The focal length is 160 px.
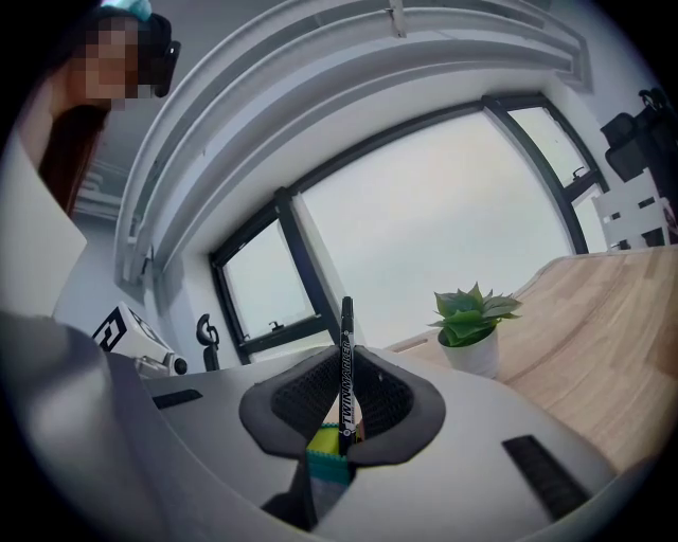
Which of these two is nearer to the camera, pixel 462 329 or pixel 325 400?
pixel 325 400

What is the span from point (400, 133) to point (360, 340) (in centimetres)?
130.5

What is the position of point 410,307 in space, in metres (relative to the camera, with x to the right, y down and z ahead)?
(0.350, 0.205, 0.823)

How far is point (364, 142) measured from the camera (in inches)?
32.82

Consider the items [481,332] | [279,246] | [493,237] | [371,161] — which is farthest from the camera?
[279,246]

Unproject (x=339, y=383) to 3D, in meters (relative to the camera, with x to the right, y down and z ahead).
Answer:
(-0.005, 0.079, 0.097)

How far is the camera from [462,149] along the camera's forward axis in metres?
0.722

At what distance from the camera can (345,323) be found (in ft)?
0.395

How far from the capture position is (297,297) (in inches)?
39.66

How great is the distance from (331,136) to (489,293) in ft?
3.259

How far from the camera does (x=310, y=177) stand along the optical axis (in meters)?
0.935

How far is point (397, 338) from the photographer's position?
33.12 inches

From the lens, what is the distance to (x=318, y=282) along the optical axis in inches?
34.10

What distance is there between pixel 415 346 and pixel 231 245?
1420mm

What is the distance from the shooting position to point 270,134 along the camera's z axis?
714 millimetres

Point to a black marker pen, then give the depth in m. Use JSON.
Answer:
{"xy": [345, 354], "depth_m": 0.107}

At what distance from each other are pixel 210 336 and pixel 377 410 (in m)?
1.124

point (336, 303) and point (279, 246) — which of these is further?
point (279, 246)
